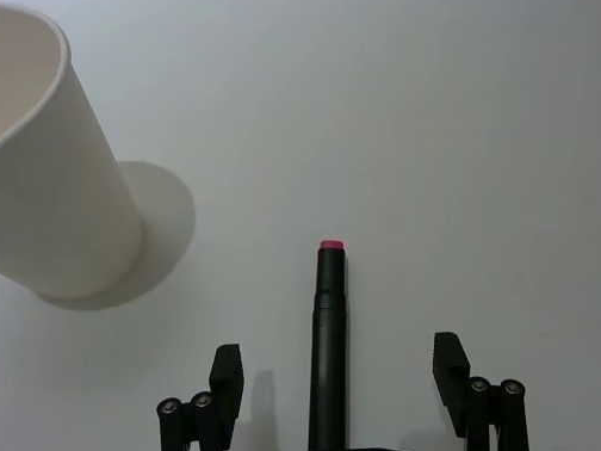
[request] Pick the farther one: the surface at (x=249, y=261) or the cup seen at (x=31, y=167).
[reply] The surface at (x=249, y=261)
[request] Can you see whether the surface at (x=545, y=63) or the surface at (x=87, y=411) is farther from the camera?
[reply] The surface at (x=545, y=63)
[request] Depth estimate for the surface at (x=383, y=269), please.
[reply] 250mm
[request] Along the viewing direction, how far away is the surface at (x=122, y=192)?
[reply] 222mm
[request] please estimate depth for the surface at (x=578, y=236)
[reply] 250mm
